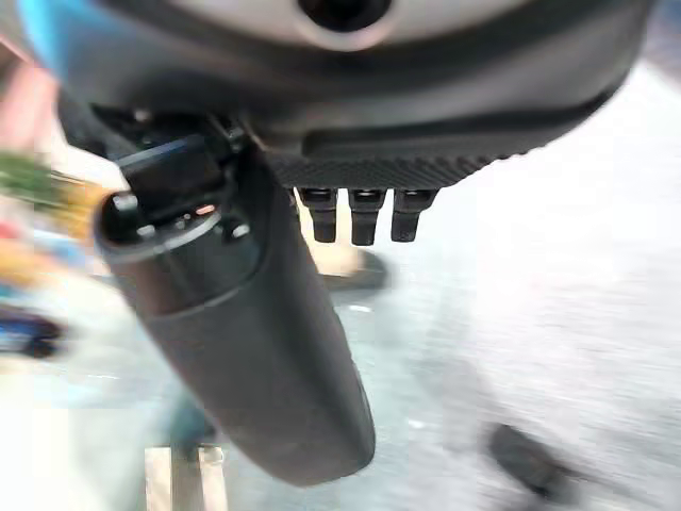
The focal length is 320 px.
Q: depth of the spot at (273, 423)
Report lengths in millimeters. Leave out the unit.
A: 71
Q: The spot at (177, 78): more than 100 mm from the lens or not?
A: no
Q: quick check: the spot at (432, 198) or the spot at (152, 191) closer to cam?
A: spot at (152, 191)
